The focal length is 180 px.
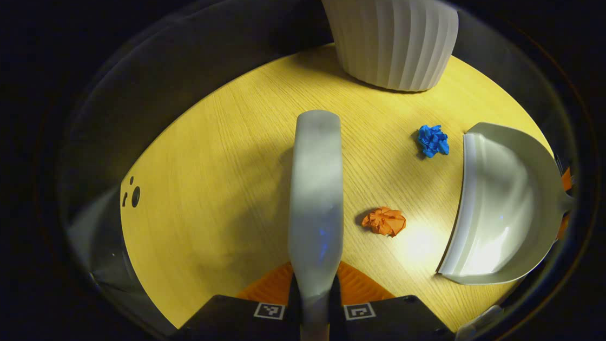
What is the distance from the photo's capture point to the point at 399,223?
0.130 metres

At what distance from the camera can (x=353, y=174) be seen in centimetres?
17.4

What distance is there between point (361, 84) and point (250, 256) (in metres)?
0.301

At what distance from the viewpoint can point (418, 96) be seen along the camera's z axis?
0.197 m

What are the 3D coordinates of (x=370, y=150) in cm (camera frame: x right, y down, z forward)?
(7.4, -2.6, 18.0)

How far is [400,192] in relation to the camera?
15.5cm

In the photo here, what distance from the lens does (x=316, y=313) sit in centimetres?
7.4

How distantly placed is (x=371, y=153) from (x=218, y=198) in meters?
0.194

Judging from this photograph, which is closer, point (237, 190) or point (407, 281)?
point (407, 281)

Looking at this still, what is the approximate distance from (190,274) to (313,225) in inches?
9.09

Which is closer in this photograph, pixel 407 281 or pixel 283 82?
pixel 407 281

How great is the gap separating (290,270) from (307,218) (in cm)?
5.5

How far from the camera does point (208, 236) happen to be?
18.4 centimetres

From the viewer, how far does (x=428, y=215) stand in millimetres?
137

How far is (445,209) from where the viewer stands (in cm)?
13.4

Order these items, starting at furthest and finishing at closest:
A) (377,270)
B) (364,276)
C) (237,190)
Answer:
(237,190) → (377,270) → (364,276)

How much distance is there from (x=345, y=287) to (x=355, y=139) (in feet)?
0.547

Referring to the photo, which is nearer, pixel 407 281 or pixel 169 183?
pixel 407 281

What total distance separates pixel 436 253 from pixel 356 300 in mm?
119

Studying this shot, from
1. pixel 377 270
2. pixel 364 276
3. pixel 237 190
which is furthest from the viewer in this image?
pixel 237 190

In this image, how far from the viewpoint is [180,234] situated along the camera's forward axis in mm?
195

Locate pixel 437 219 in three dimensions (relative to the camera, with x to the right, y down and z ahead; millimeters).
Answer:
(139, 55, 132)

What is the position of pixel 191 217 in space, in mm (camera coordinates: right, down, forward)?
(-160, 72, 201)
